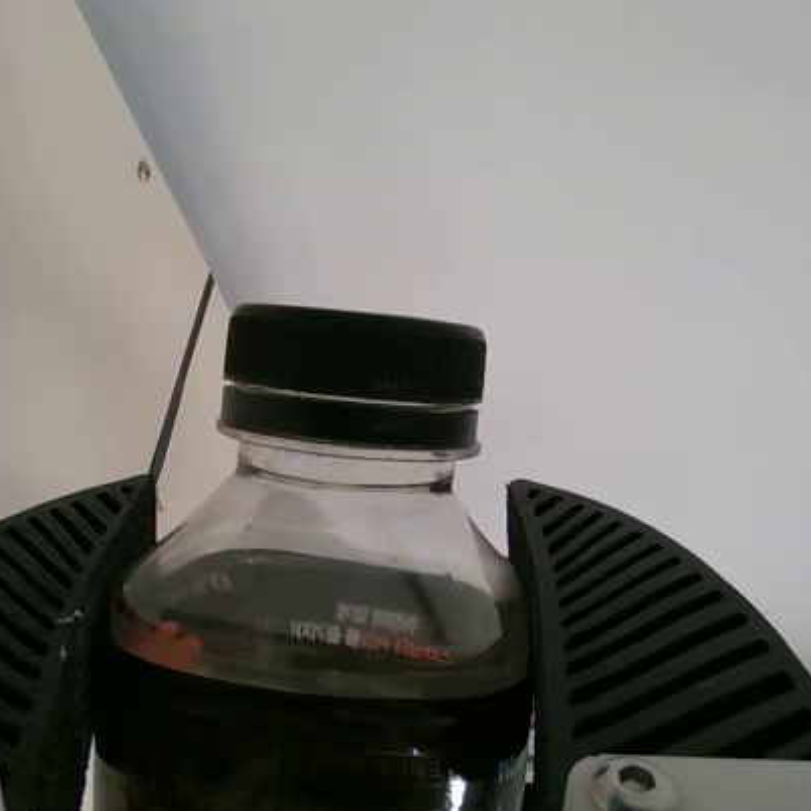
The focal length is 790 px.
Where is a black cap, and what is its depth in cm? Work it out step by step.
Position in the image: (317, 374)
Edge pixels: (347, 444), (360, 314)
Size in pixels = √((360 − 347)² + (444 − 314)²) = 131 px
Real size ≈ 1.7 cm
Distance from the camera = focal length × real size ÷ size in pixels = 790 × 1.7 ÷ 131 = 10.3 cm
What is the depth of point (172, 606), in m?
0.097
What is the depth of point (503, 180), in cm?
54.5
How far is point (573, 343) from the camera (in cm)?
67.4
